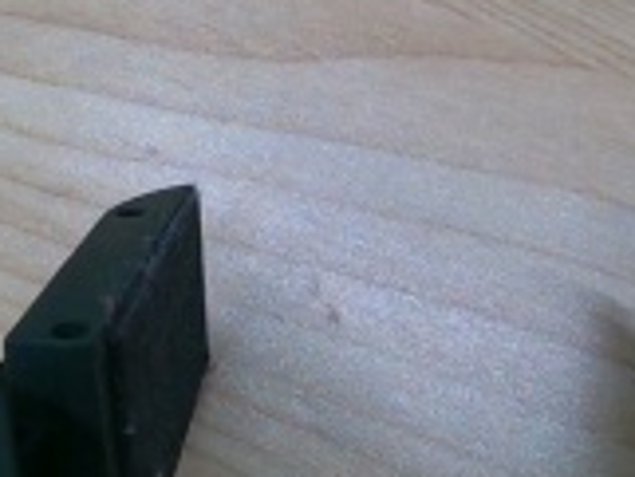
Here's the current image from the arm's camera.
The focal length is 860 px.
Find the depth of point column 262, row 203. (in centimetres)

12.4 cm

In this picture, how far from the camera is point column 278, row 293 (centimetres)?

11.7 cm

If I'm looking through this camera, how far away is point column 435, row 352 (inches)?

4.4 in

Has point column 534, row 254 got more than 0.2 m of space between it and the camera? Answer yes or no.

no

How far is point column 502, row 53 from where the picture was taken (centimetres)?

13.5 cm

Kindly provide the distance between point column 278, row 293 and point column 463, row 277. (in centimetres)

2.5 cm

